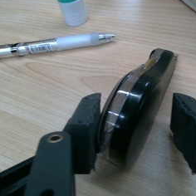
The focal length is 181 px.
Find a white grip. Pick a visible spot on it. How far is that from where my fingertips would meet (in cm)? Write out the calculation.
Where the fingertips would meet: pixel (135, 106), depth ≈ 11.2 cm
White grip: pixel (77, 41), depth ≈ 16.2 cm
Ahead = object depth − fingertip depth = 16.2 − 11.2 = 5.0 cm
Right of the fingertips ≈ -4.8 cm
Down from the fingertips ≈ -5.6 cm
Straight-line distance = √(ahead² + right² + down²) = √(5.0² + (-4.8)² + (-5.6)²) = 8.9 cm
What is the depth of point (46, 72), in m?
0.15
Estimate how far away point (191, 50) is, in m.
0.15
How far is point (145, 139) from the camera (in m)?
0.11
